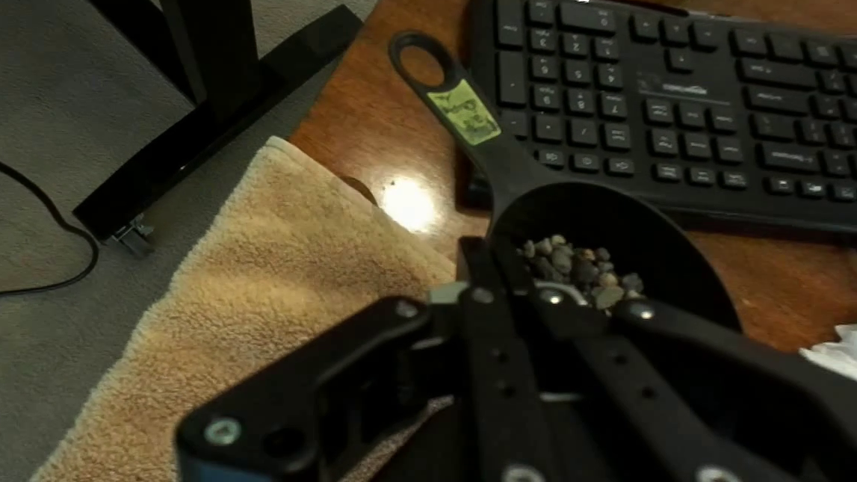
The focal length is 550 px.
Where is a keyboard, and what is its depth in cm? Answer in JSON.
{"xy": [682, 105], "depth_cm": 30.1}
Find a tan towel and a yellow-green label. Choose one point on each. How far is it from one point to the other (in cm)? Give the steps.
Tan towel: at (300, 255), depth ≈ 26.0 cm
Yellow-green label: at (459, 105), depth ≈ 18.4 cm
Offset across the image ≈ 8.6 cm
Depth offset = 26.0 − 18.4 = 7.6 cm
Distance = √(offset across the image² + depth offset²) = √(8.6² + 7.6²) = 11.5 cm
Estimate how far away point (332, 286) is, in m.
0.263
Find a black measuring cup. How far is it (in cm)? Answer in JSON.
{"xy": [546, 204], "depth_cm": 18.2}
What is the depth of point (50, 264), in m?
0.954
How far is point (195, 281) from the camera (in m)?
0.252
